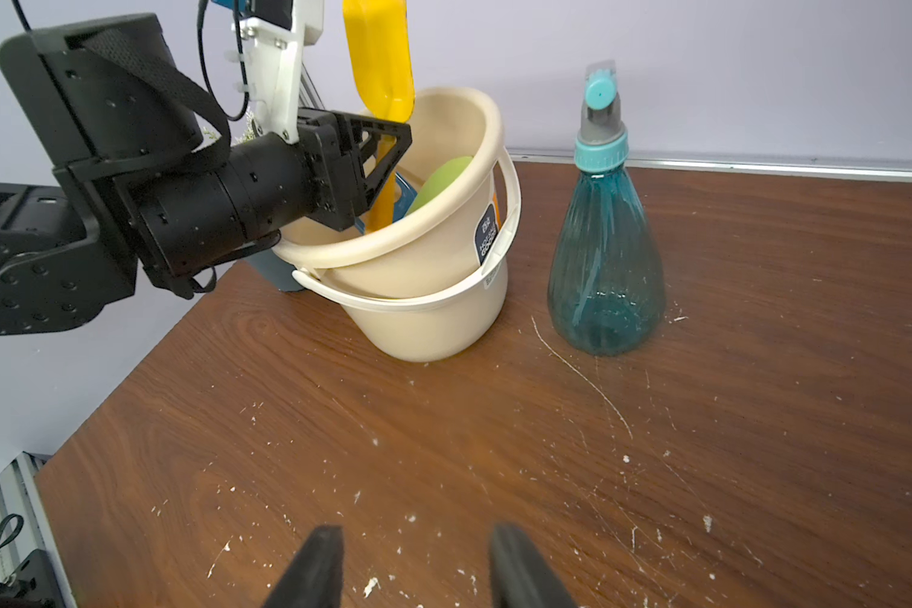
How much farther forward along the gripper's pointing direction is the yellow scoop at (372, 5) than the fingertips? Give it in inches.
11 in
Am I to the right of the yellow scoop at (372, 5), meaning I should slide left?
Yes
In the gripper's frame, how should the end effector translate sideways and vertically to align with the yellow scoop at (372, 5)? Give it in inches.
Left: 1 in, up: 6 in
